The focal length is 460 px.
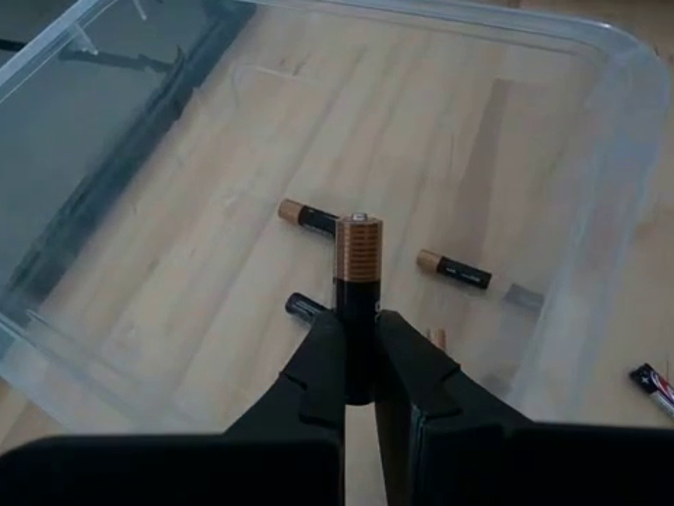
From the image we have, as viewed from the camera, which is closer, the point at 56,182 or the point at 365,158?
the point at 56,182

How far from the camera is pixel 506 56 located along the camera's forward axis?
1.230ft

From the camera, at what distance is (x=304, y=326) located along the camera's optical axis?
0.902 feet

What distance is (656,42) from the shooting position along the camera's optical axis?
0.36 m

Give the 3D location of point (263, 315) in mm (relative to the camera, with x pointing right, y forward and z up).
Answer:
(-47, 282, -39)

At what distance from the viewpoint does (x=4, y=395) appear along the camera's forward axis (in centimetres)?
27.4

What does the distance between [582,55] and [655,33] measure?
28.3 centimetres

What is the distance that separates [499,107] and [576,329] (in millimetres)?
280

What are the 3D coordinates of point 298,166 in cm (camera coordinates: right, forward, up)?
(-3.0, 34.4, 6.5)

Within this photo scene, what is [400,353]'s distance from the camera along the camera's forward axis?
82 mm

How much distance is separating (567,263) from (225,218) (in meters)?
0.25

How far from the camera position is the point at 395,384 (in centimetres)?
7.4

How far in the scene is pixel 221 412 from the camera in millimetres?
254

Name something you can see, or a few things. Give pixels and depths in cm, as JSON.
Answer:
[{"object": "copper-and-black battery", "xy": [358, 252], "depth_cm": 10.1}]

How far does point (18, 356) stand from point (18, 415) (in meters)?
0.20

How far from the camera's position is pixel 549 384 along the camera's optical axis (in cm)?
10.2

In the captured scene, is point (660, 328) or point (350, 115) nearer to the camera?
point (660, 328)

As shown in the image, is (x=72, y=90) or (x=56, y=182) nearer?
(x=72, y=90)
